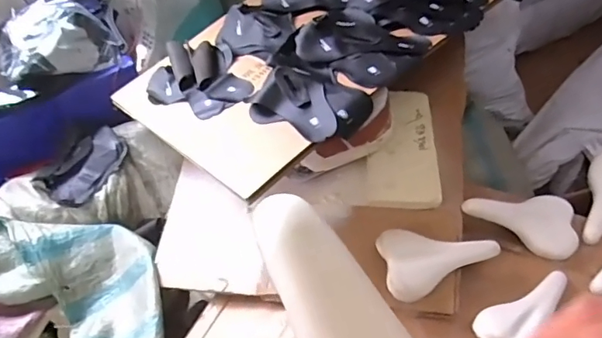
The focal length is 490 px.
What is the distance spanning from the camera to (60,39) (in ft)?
4.562

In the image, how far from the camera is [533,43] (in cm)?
208.9

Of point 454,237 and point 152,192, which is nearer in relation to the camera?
point 454,237

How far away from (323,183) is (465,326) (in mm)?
462

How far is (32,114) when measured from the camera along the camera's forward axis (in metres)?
1.487

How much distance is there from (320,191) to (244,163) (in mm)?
267

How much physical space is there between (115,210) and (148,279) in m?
0.281

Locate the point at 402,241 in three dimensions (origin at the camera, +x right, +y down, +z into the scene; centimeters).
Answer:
(21.2, 15.2, 100.6)

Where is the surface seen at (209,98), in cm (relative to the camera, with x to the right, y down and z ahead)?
(-22.5, -17.3, 121.4)

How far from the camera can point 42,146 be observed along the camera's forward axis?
1.517 meters

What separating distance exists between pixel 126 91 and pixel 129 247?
43.1 centimetres

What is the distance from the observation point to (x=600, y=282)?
3.310ft

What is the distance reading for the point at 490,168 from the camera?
1.361 metres

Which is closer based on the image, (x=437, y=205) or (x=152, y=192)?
(x=437, y=205)

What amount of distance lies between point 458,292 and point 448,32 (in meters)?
0.588

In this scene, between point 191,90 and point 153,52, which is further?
point 153,52

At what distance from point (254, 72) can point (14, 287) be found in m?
0.807

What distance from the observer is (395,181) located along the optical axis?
1.129m

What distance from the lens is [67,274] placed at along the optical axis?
124.3cm

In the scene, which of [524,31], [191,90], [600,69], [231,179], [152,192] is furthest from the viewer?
[524,31]

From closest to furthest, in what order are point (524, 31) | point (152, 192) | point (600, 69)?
point (152, 192), point (600, 69), point (524, 31)

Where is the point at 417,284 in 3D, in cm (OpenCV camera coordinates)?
(23.5, 23.4, 96.4)

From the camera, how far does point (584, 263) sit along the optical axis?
1066 millimetres
